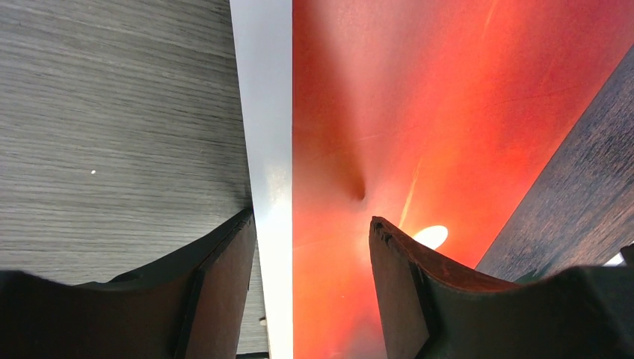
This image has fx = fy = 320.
> how far past pixel (226,218) is pixel (332,289), depth-wise
a: 3.3 centimetres
b: 2.1 centimetres
c: 5.0 centimetres
d: 1.4 centimetres
c: 5.0 centimetres
> For this image, determine the depth of pixel (351,218).
a: 15.8 centimetres
b: 9.6 centimetres
a: 15.8 centimetres
> With pixel (431,141) as zero, what's the depth of pixel (596,166)?
a: 2.2 centimetres
b: 3.5 centimetres
c: 1.4 centimetres
b: 3.5 centimetres
